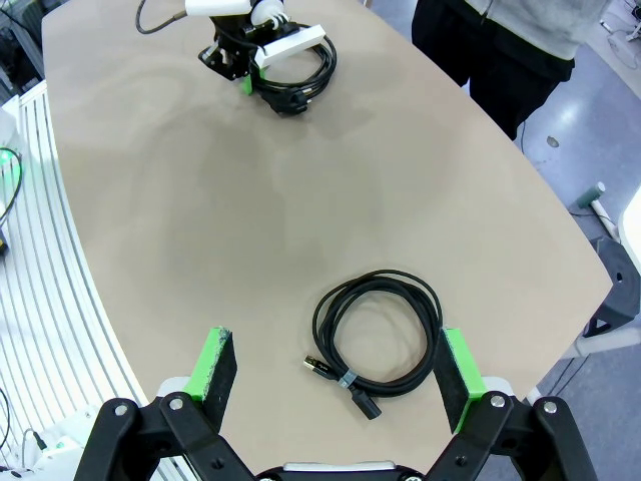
estimated depth of the spot at x=267, y=242	41cm
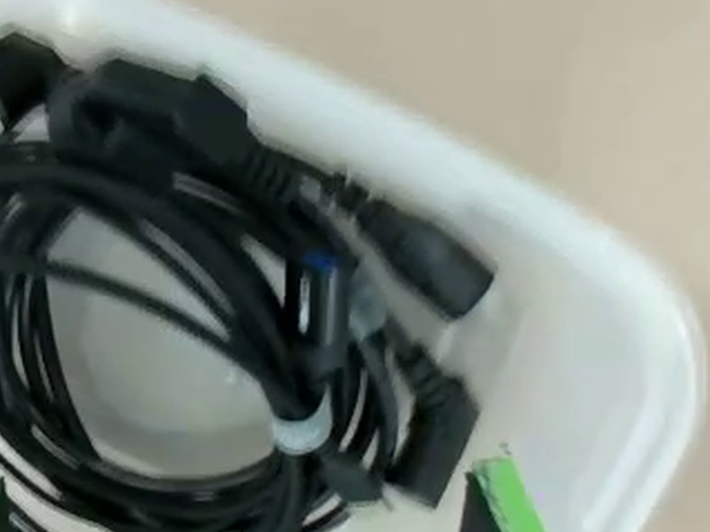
estimated depth of the spot at x=132, y=435	31cm
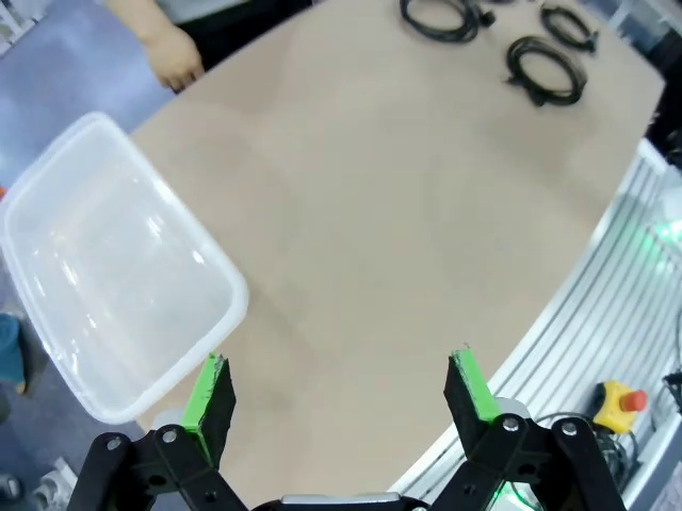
estimated depth of the spot at x=273, y=185	49cm
